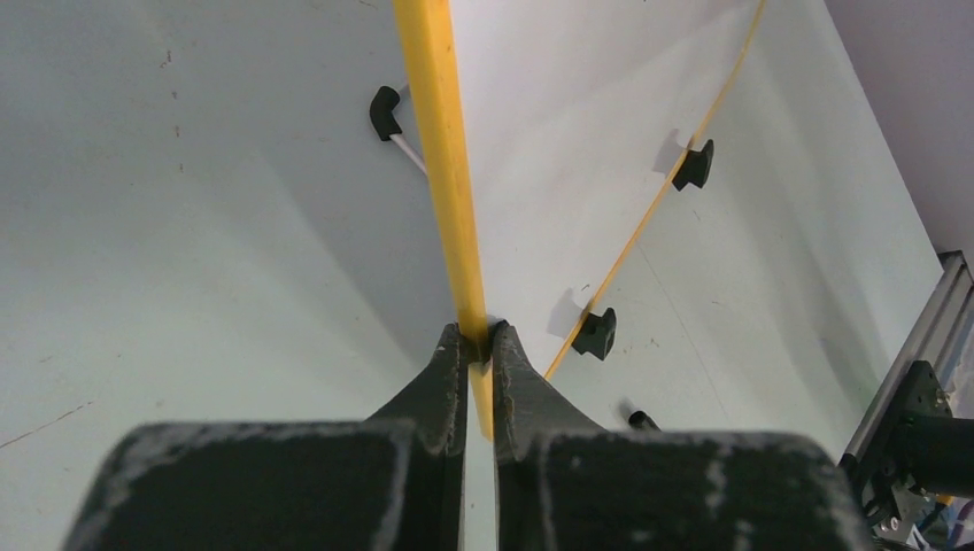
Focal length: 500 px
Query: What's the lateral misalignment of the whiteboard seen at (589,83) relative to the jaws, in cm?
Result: right 3.0 centimetres
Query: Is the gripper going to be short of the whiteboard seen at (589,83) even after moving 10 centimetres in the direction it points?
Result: no
